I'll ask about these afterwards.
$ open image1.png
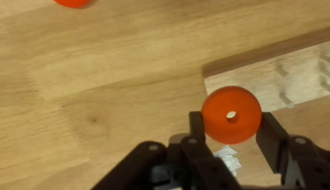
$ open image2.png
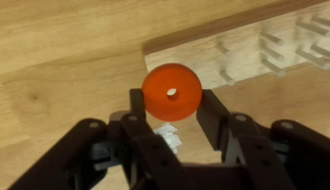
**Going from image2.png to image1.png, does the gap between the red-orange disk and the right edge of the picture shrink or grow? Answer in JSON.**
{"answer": "shrink"}

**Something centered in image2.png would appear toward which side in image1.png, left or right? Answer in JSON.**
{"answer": "right"}

